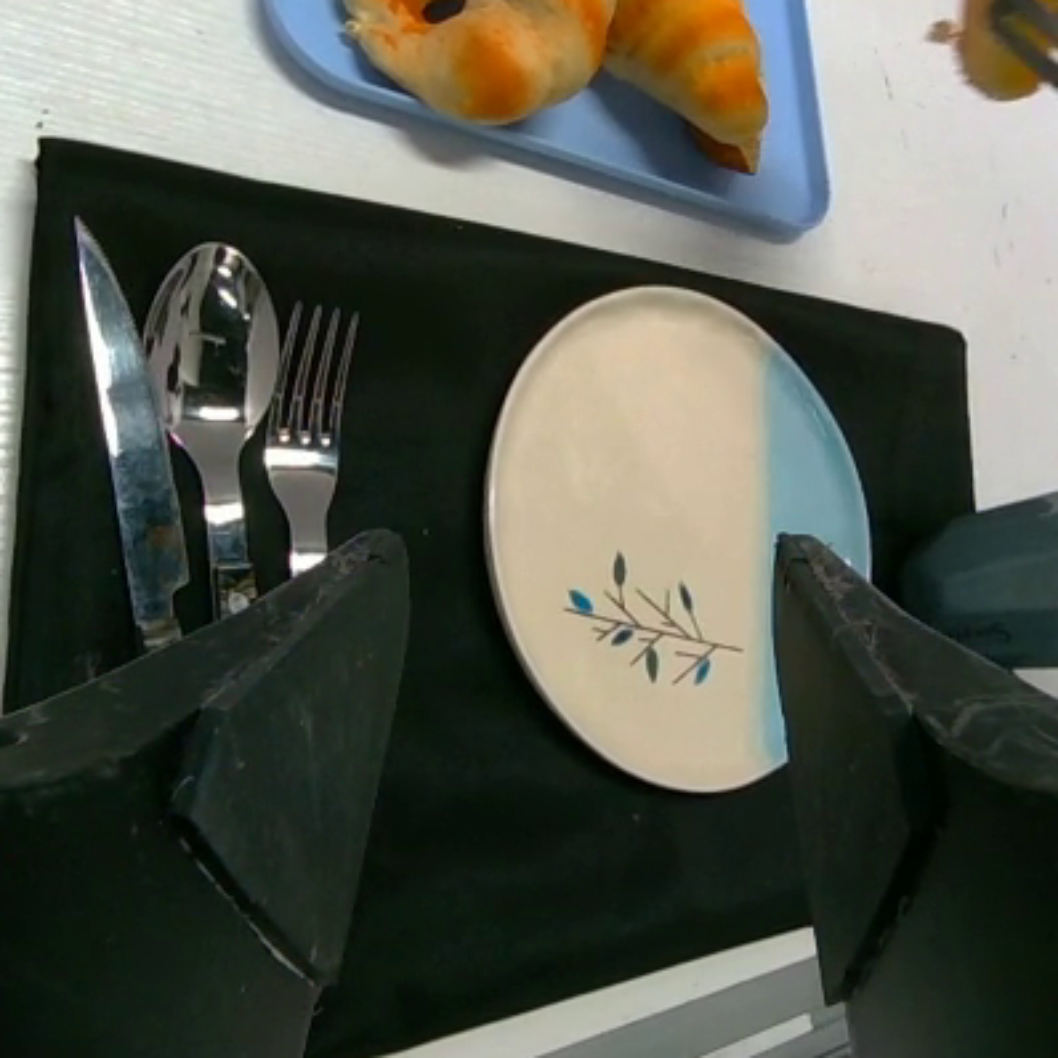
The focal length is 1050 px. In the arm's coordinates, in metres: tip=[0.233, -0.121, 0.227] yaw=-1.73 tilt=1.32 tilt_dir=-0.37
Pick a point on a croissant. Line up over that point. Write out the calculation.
Croissant: at (681, 35)
Where the gripper would land: (148, 689)
Gap right in the image ≈ 0.155 m
Gap up in the image ≈ 0.279 m
Image right, in the arm's axes = (cos(yaw), sin(yaw)) = (cos(-1.73), sin(-1.73)) = (-0.159, -0.987)
Image up, in the arm's axes = (-sin(yaw), cos(yaw)) = (0.987, -0.159)
Move = gap right · image right + gap up · image up = 0.155 · (-0.159, -0.987) + 0.279 · (0.987, -0.159) = (0.251, -0.197) m
New position = tip + move = (0.233, -0.121) + (0.251, -0.197) = (0.484, -0.318) m
Length of the move = √(0.251² + (-0.197)²) = 0.319 m
Lined up already (within 0.02 m)? 0.319 ≥ 0.02, so no
